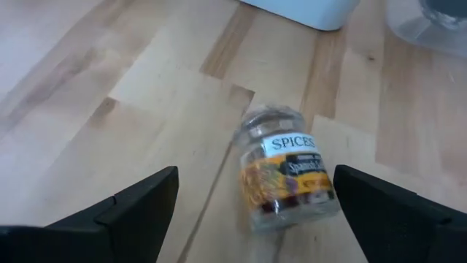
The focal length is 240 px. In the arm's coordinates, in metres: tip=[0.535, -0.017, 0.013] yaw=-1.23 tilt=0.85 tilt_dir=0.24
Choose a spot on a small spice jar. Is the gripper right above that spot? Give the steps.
Small spice jar: at (289, 193)
Going straight down, the gripper lands at: (257, 175)
Error right in the picture ~ 0.011 m
Error up in the picture ~ -0.011 m
Picture right, in the arm's axes = (cos(yaw), sin(yaw)) = (cos(-1.23), sin(-1.23)) = (0.334, -0.942)
Picture up, in the arm's axes = (-sin(yaw), cos(yaw)) = (0.942, 0.334)
Move = error right * picture right + error up * picture up = 0.011 * (0.334, -0.942) + (-0.011) * (0.942, 0.334) = (-0.007, -0.014) m
Target = tip + move = (0.535, -0.017) + (-0.007, -0.014) = (0.528, -0.031) m
Length of the move = sqrt((-0.007)**2 + (-0.014)**2) = 0.016 m
Lined up (within 0.02 m)? 0.016 < 0.02, so yes
